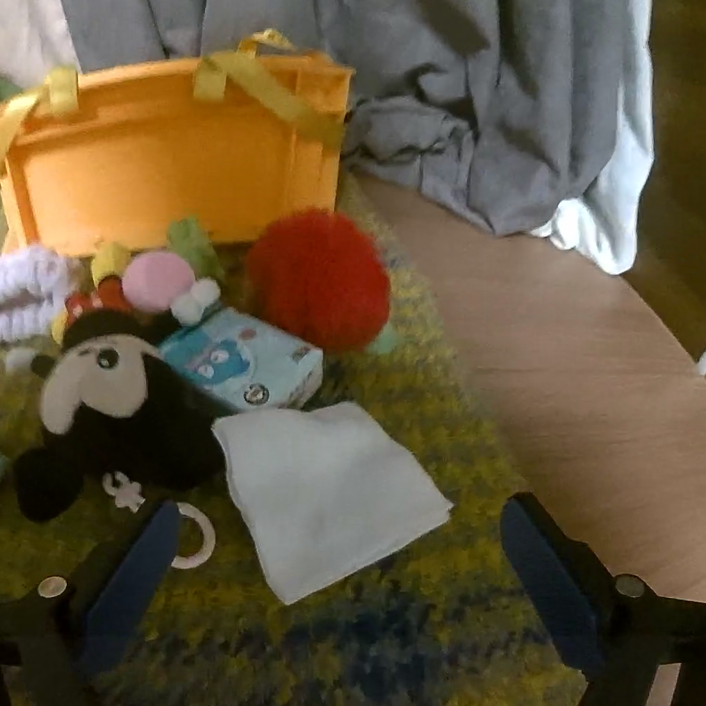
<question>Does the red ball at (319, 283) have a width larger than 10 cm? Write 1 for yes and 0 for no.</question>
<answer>0</answer>
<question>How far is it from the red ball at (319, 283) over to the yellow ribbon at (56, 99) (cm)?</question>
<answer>21.9</answer>
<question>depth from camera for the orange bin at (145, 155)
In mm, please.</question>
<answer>251</answer>
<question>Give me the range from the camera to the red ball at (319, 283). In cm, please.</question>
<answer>20.0</answer>
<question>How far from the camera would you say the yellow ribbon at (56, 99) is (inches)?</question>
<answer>7.4</answer>
